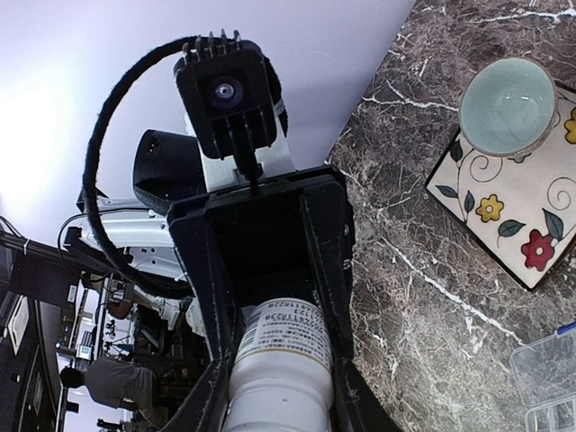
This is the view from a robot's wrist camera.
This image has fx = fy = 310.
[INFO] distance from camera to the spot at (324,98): 634 millimeters
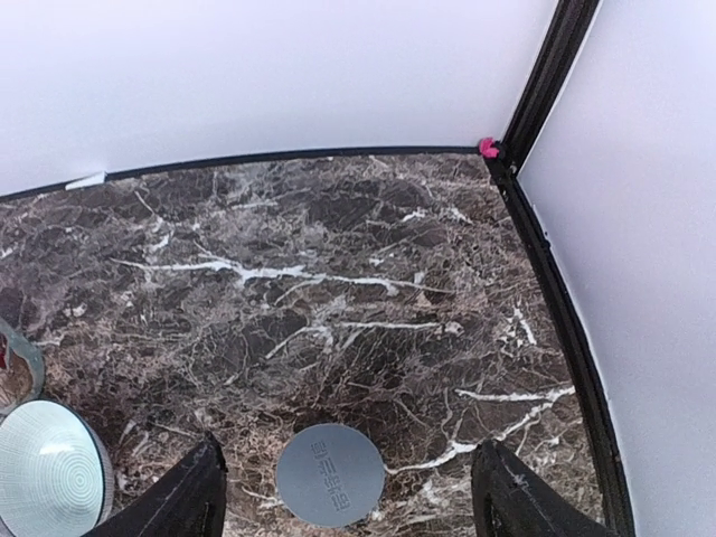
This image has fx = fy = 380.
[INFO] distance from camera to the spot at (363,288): 337 millimeters
